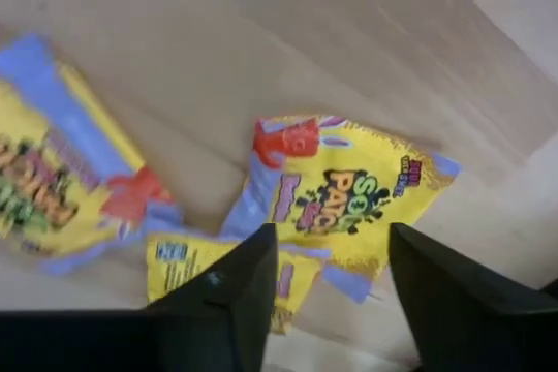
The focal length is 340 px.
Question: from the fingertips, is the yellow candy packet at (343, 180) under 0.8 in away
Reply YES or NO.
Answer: NO

